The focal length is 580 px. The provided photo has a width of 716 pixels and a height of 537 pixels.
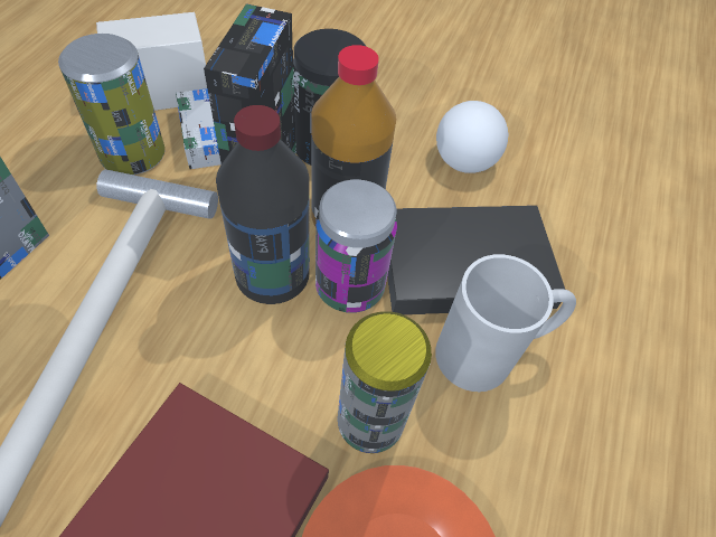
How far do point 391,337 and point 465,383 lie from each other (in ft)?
0.479

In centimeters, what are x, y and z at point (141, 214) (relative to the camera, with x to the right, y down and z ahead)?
(-19.8, -5.0, 52.7)

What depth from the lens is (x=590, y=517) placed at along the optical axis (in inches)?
16.87

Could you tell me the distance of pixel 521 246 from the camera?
533 mm

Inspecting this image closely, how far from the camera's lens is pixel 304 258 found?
48.8 centimetres

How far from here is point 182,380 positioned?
1.531 feet

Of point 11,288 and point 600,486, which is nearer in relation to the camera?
point 600,486

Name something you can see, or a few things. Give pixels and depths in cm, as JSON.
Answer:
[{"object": "bottle", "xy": [265, 209], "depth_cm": 40.6}, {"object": "can", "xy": [380, 379], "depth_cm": 33.5}, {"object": "hammer", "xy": [92, 317], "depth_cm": 46.7}, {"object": "ball", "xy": [472, 137], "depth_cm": 56.2}]

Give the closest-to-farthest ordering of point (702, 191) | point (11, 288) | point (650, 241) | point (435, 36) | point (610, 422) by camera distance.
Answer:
1. point (610, 422)
2. point (11, 288)
3. point (650, 241)
4. point (702, 191)
5. point (435, 36)

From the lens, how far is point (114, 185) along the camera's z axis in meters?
0.546

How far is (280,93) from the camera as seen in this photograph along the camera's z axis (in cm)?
47.8

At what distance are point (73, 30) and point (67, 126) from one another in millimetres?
173

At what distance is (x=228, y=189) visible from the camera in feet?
1.336

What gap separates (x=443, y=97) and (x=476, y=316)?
37.3 centimetres

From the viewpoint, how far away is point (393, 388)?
13.23 inches

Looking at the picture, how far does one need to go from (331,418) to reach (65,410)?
0.207 meters

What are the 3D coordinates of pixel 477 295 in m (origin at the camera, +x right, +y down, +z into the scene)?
(0.097, 0.022, 0.470)

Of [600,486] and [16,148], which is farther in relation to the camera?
[16,148]
